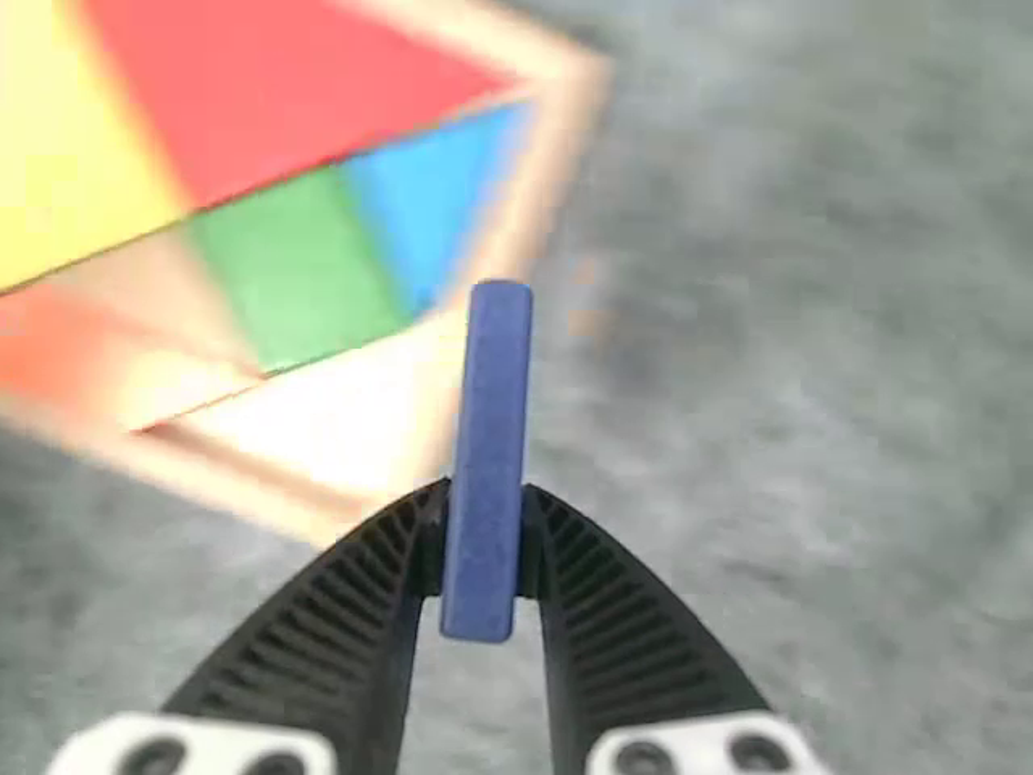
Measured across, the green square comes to 3.4 centimetres.
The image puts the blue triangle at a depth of 14.7 centimetres.
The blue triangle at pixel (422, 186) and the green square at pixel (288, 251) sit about 3.1 centimetres from each other.
